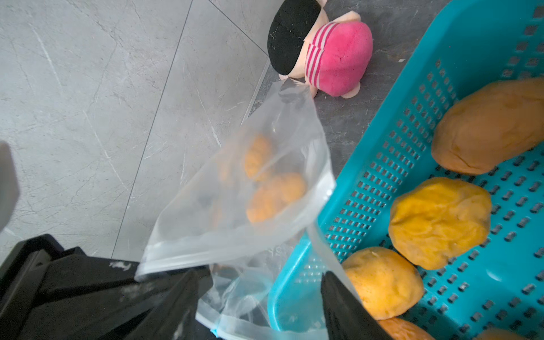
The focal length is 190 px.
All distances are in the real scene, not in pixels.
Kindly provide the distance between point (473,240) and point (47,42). roughly 582 millimeters
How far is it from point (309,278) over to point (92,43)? roughly 477 millimeters
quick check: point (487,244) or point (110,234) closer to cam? point (487,244)
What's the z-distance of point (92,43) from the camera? roughly 323 millimeters
